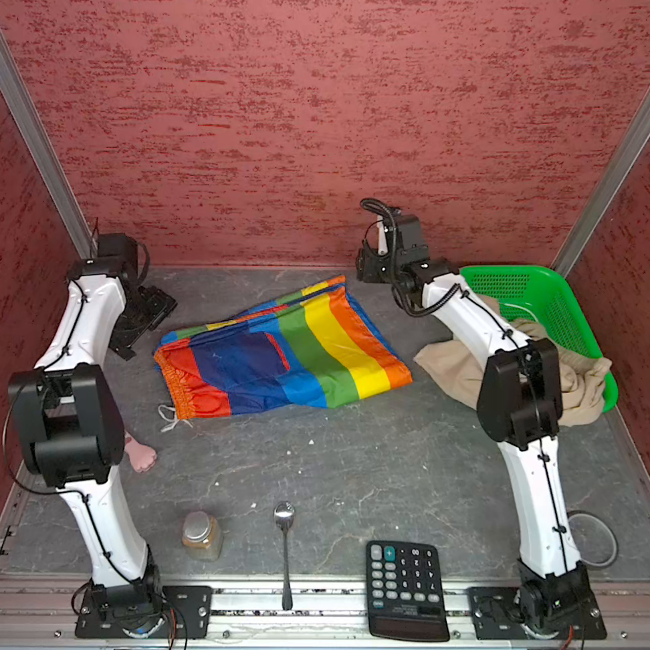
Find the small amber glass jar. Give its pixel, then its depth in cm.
(202, 535), 72.3 cm
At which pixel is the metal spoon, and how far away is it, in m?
(285, 513), 0.844 m
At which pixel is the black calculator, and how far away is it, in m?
(406, 592), 0.755 m
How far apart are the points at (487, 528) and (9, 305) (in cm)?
96.2
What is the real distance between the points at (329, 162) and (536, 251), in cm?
60.2
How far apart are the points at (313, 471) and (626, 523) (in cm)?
55.8
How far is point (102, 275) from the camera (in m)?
0.67
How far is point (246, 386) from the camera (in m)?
0.94
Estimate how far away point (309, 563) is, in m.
0.80
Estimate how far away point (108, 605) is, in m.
0.66
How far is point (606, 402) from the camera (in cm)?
87.9
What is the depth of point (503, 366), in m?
0.60
